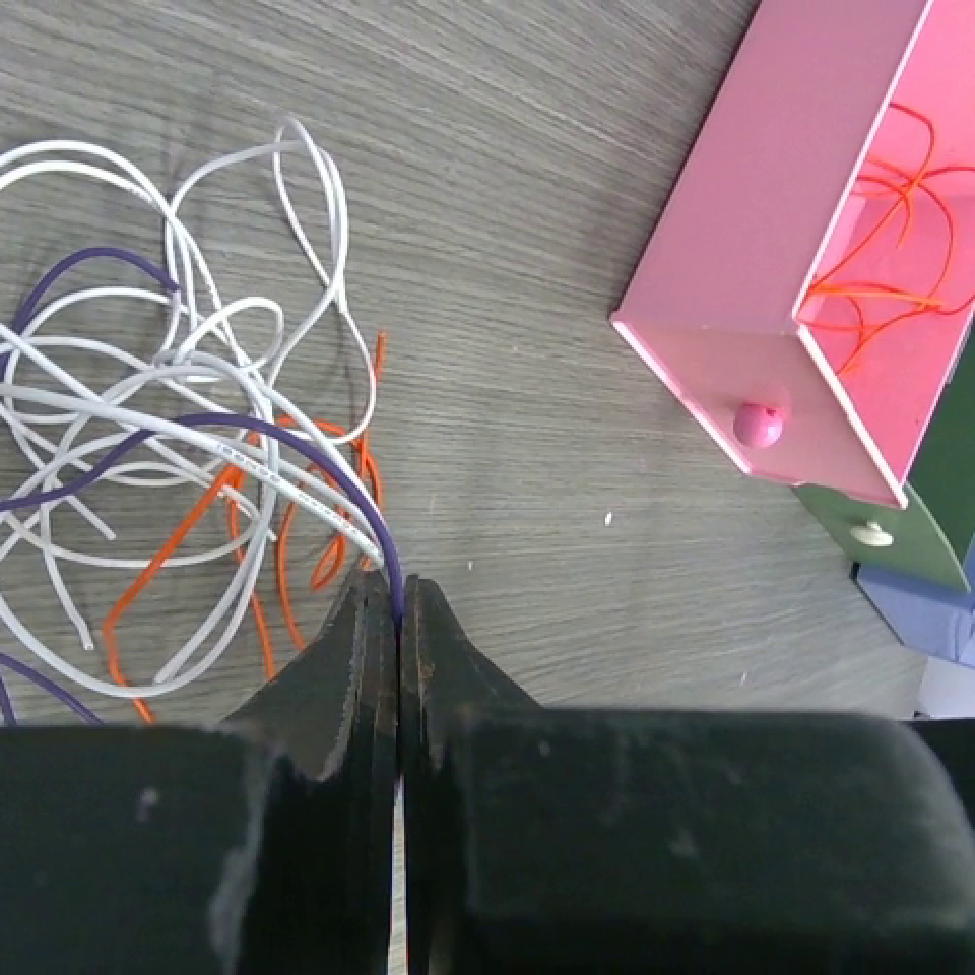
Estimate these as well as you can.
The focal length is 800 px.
### If the frame stays fixed, which way must the picture move to put the green drawer at (x=923, y=539) in the centre, right or left? Answer in JSON.
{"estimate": "left"}

### If the camera had to face away from the pink box at (x=827, y=92), which way would it rotate, right or left? Answer in JSON.
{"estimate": "left"}

